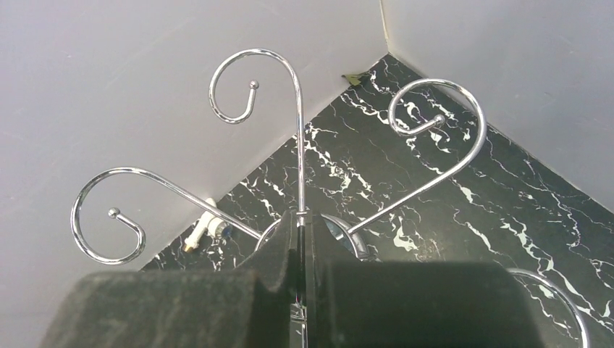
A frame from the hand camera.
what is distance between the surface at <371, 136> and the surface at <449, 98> 15.1 centimeters.
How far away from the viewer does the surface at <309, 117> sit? 62.6 centimeters.
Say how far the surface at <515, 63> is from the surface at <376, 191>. 26.5 centimeters.
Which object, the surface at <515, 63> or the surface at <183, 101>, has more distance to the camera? The surface at <183, 101>.
